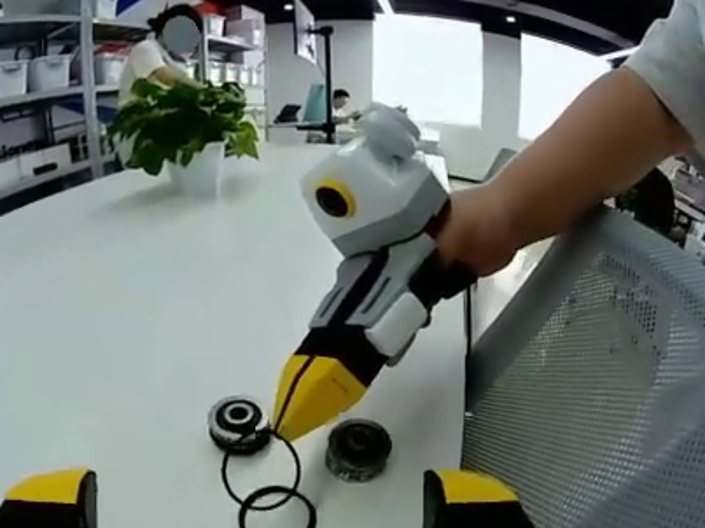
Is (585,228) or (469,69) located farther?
(469,69)

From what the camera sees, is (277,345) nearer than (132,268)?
Yes

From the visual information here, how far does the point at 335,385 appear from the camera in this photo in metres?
0.175

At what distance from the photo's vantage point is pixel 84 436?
0.195 m

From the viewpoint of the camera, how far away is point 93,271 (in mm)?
432

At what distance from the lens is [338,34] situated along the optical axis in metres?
5.095

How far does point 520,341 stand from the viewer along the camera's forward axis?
30.6 centimetres

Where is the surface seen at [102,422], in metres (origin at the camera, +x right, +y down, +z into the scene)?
(-0.183, 0.117, 0.211)

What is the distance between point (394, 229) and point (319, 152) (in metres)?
1.448

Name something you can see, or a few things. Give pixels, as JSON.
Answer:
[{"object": "mesh chair", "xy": [634, 441]}]

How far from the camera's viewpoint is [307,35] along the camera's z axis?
188.0 centimetres

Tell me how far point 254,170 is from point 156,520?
1.078 meters

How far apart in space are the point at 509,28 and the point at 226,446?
623.6 centimetres

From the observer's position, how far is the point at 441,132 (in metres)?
5.251

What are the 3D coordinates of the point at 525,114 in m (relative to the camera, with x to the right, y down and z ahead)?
(2.700, -2.281, 4.878)

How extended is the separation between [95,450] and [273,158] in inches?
51.14

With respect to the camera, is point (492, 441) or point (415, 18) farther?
point (415, 18)

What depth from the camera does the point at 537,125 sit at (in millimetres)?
4869
